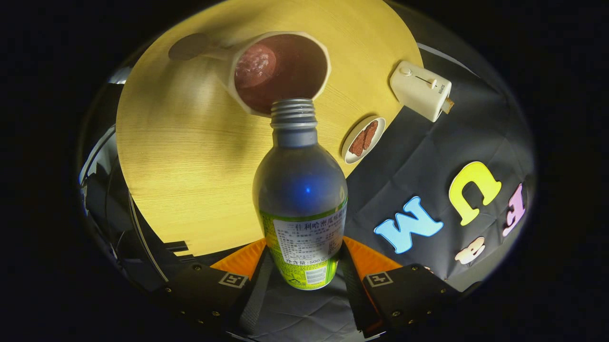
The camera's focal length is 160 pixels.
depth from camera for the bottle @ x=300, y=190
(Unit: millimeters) Approximately 78 mm
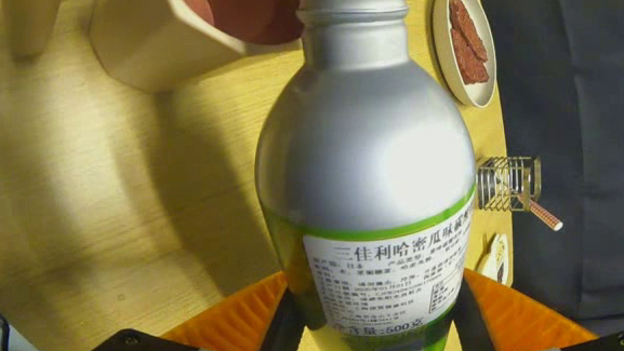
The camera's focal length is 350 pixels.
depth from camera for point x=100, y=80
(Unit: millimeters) Approximately 161 mm
